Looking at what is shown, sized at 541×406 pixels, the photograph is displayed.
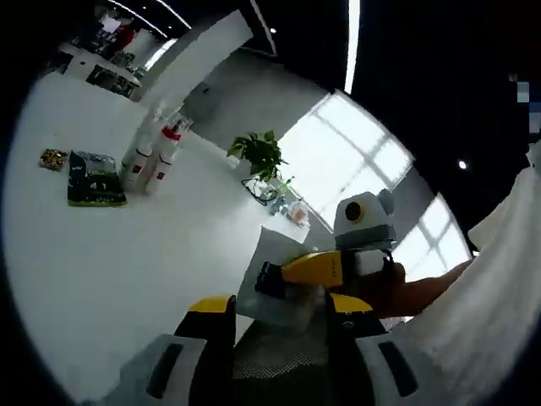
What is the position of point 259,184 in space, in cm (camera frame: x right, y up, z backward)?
(-14.0, 21.7, -130.2)

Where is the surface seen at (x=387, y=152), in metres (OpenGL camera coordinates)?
(1.640, 0.931, -2.225)

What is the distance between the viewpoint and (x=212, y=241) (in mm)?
363

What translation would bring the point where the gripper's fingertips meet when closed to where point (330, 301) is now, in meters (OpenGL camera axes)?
(0.034, -0.003, 0.027)

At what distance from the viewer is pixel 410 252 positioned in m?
2.181

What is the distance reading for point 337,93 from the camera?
2318mm

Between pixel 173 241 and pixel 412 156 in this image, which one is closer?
pixel 173 241

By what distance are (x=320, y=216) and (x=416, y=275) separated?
195.5 centimetres

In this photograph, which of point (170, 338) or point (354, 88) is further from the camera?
point (354, 88)

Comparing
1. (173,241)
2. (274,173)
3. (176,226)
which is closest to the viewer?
(173,241)

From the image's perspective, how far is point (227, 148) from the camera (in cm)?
256.3

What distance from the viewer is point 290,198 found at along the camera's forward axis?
8.025 ft

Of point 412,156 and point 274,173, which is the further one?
point 412,156

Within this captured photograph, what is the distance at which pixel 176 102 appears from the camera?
9.17 inches

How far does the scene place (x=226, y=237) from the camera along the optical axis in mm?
426

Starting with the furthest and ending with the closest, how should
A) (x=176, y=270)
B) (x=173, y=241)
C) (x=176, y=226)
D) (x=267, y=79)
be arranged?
(x=267, y=79) > (x=176, y=226) > (x=173, y=241) > (x=176, y=270)

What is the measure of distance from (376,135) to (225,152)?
7.240 feet

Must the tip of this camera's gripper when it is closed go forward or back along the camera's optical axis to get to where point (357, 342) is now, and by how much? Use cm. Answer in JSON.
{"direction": "back", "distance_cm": 7.2}

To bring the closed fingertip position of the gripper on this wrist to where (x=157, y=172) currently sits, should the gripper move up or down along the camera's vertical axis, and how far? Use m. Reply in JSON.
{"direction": "up", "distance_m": 0.129}

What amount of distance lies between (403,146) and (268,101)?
2277mm

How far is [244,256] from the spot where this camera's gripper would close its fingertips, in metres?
0.310

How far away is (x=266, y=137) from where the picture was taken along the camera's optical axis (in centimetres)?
113.5

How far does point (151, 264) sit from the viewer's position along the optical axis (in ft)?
0.632

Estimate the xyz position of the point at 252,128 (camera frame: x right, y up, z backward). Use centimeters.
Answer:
(-40.9, 130.8, -250.2)

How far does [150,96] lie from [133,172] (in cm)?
255.8

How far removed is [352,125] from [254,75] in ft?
6.344

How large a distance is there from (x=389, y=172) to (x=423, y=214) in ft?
2.958
